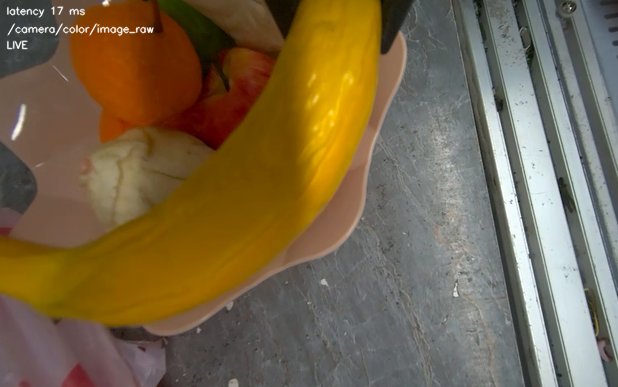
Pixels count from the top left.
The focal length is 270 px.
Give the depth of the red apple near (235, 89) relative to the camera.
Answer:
14.8 centimetres
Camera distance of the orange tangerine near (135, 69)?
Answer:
13.0 centimetres
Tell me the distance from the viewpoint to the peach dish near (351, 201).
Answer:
13.5 centimetres
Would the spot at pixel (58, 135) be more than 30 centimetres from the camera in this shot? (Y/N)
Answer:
N
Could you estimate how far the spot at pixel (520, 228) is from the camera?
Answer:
17.3 centimetres
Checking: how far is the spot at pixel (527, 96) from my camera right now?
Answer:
18.6 centimetres
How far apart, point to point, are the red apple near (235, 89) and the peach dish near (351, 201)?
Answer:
8.4 centimetres
